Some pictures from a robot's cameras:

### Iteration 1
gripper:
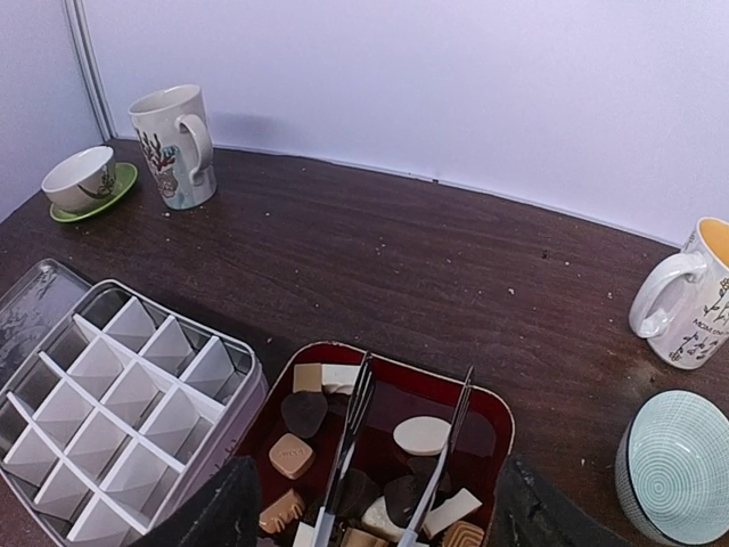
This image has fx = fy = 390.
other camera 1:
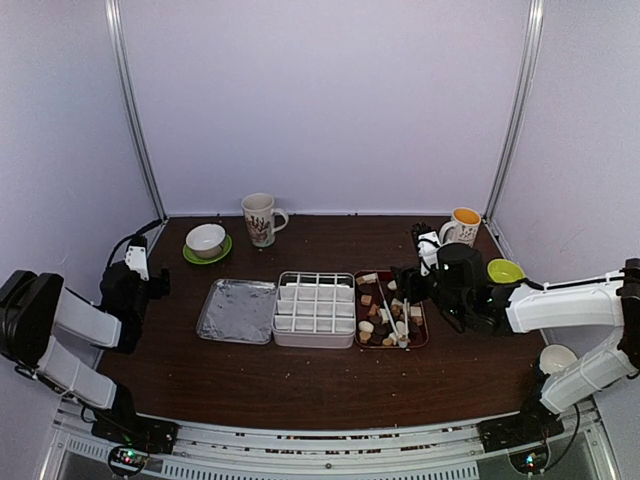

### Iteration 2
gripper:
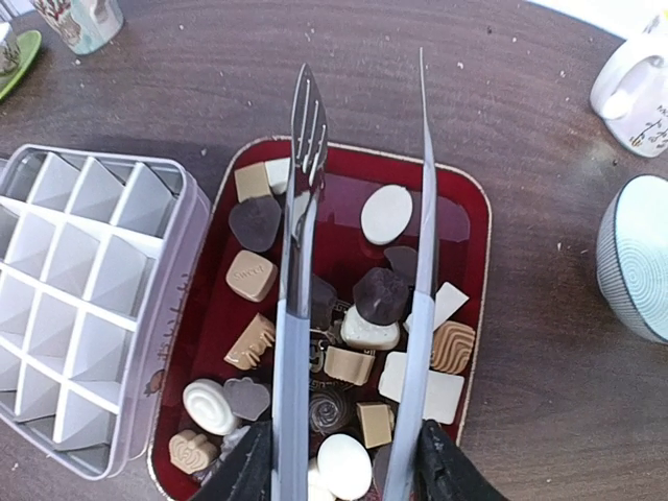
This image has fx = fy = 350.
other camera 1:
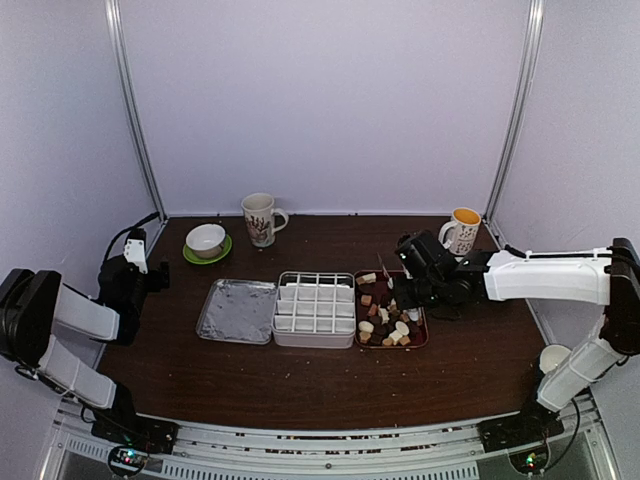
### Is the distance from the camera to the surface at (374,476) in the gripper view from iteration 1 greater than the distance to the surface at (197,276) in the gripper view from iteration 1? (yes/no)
no

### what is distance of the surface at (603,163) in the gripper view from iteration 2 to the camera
238 mm

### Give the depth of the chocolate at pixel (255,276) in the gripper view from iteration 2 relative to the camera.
201 mm

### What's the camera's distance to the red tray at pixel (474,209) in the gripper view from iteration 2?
215 mm

